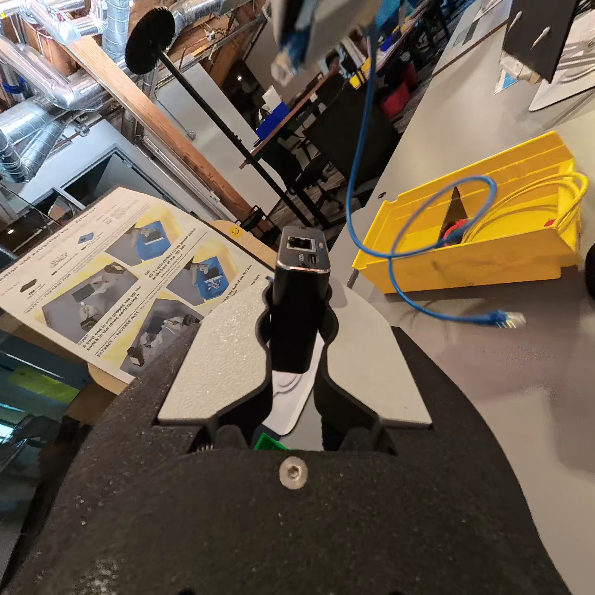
how far apart the spot at [408, 105] and the spot at [388, 110]
(Unit: feet)
1.0
Checking: how far is the spot at [288, 348] from my camera right now, in feet?
0.4
Given the spot at [31, 28] and the spot at [388, 110], return the one farther from the camera.
spot at [388, 110]
Camera distance of the spot at [106, 16], in feet?
6.8
depth of the spot at [408, 105]
(Unit: feet)
12.7
Which one is more in the foreground, the spot at [9, 127] or the spot at [235, 259]?
spot at [235, 259]
